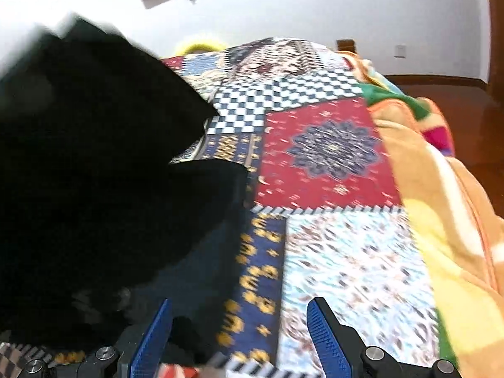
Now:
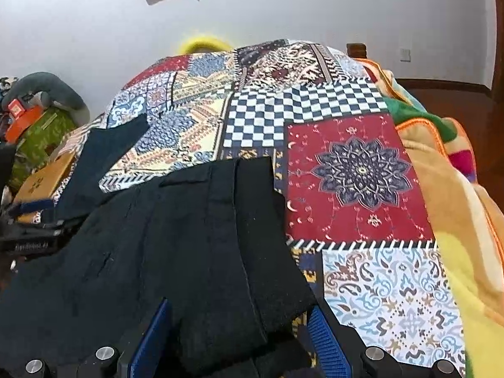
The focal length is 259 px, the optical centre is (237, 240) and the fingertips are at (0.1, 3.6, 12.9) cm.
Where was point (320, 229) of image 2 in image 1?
[288, 197]
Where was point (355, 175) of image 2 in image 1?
[326, 152]
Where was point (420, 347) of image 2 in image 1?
[384, 301]
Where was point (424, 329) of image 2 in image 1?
[388, 285]
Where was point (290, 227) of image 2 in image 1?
[260, 196]
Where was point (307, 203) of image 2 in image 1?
[278, 177]
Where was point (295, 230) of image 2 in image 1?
[264, 199]
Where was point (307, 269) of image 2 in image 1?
[272, 231]
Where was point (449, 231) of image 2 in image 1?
[419, 198]
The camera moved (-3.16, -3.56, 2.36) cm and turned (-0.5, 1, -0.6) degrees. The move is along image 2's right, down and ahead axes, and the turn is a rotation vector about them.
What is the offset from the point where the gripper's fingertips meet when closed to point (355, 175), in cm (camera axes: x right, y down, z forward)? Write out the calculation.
Match in image 1: (326, 152)
Lens distortion: too large to triangulate
Estimated depth ~ 27.4 cm
Right of the camera ~ 13.9 cm
Down from the camera ~ -7.5 cm
From the fingertips = (right, down, depth) - fingertips = (13.9, -7.5, 27.4) - (0.1, 3.6, 12.9) = (13.8, -11.1, 14.5) cm
Between the fingers? no
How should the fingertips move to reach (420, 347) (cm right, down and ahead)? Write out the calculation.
Match in image 1: (384, 301)
Lens distortion: too large to triangulate
Estimated depth ~ 14.9 cm
Right of the camera ~ 14.1 cm
Down from the camera ~ 8.3 cm
From the fingertips = (right, down, depth) - fingertips = (14.1, 8.3, 14.9) - (0.1, 3.6, 12.9) = (14.0, 4.7, 2.0) cm
Between the fingers? no
